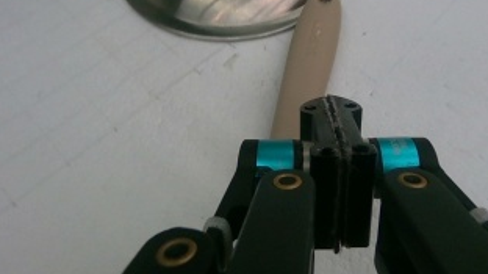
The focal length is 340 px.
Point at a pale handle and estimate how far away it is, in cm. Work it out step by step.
Pixel: (312, 52)
Edge pixels: (288, 59), (330, 70)
Span in pixels = √((330 - 288)² + (70 - 59)²) = 43 px
Actual span ≈ 2.2 cm
Depth = focal length · actual span / span in pixels = 340 · 2.2 / 43 = 17.4 cm
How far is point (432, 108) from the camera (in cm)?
16.8
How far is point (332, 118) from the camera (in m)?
0.090
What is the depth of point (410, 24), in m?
0.197
